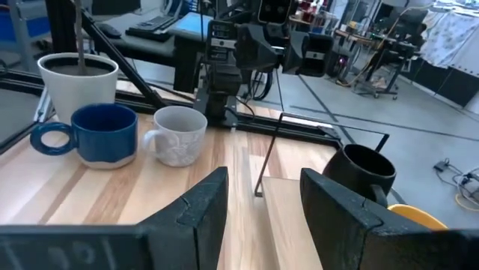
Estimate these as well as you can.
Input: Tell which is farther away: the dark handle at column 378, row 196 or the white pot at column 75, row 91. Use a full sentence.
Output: Of the dark handle at column 378, row 196 and the white pot at column 75, row 91, the more remote from the camera is the white pot.
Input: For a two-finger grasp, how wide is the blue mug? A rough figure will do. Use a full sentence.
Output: The physical width of the blue mug comes out to 11 centimeters.
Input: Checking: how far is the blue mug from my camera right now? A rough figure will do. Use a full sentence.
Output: The blue mug lies at roughly 42 centimeters from the camera.
